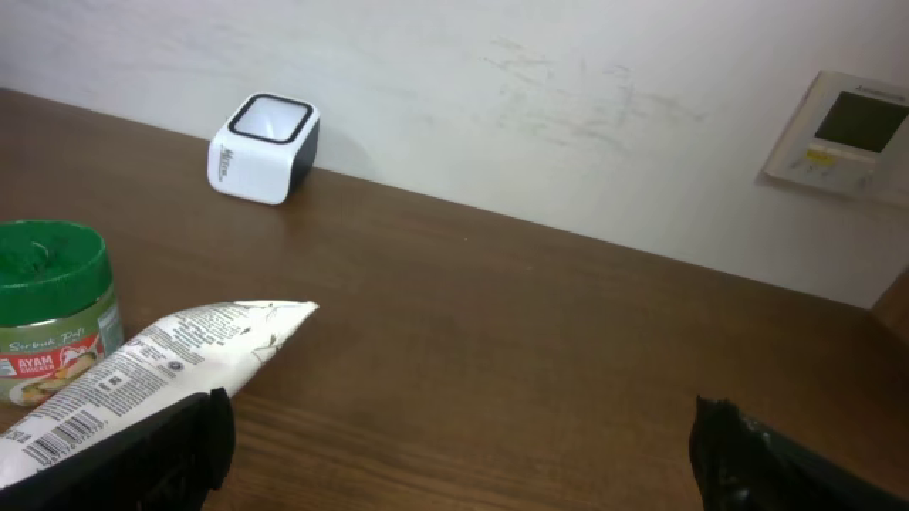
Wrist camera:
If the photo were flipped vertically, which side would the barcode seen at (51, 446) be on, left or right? left
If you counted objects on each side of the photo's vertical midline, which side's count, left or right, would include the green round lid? left
